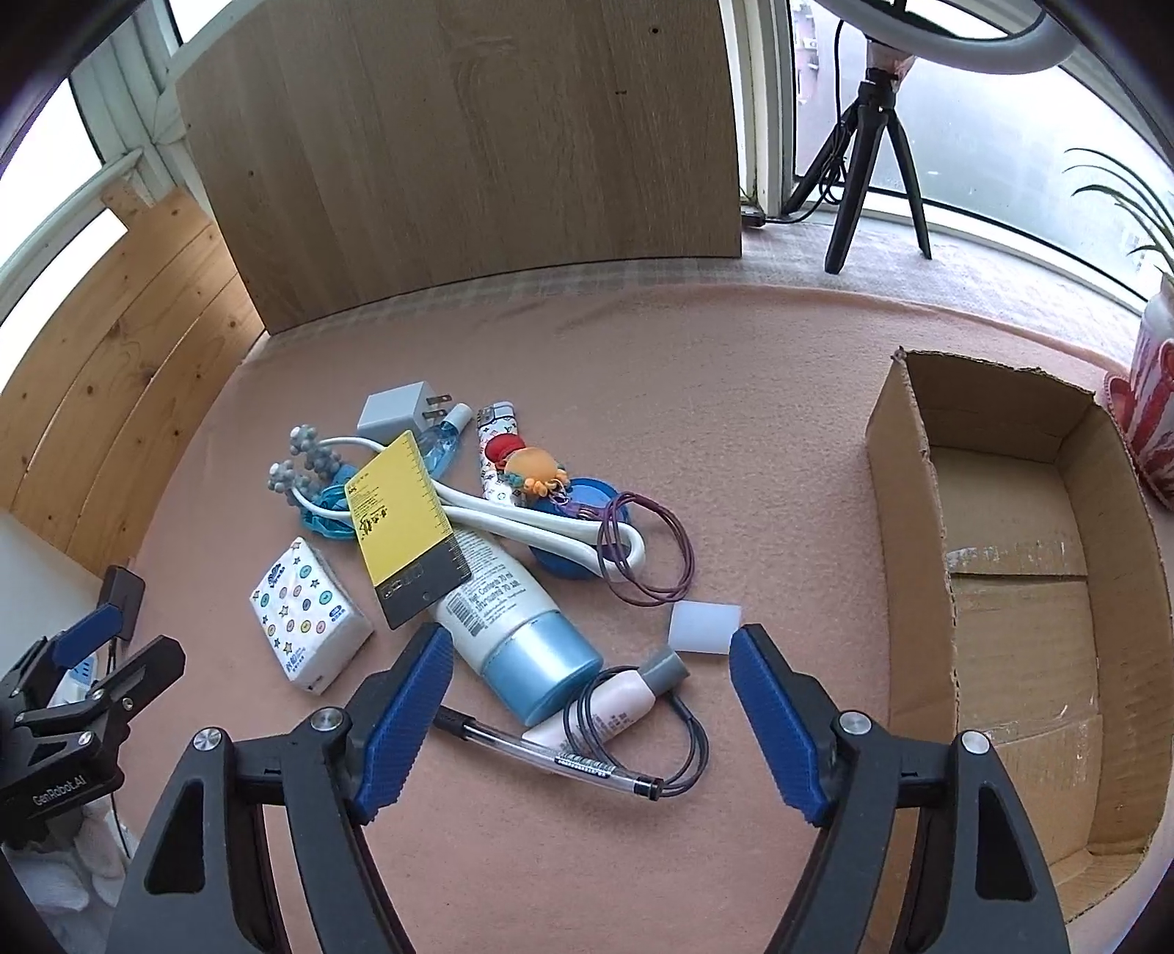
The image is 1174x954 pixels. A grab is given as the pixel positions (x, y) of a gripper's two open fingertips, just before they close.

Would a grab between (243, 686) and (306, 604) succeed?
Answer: No

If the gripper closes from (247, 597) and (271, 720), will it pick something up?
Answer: No

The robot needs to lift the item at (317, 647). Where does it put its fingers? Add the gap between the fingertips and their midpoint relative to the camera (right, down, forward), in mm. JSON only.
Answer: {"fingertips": [[281, 670], [368, 572]], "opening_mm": 83, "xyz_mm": [-148, 63, 215]}

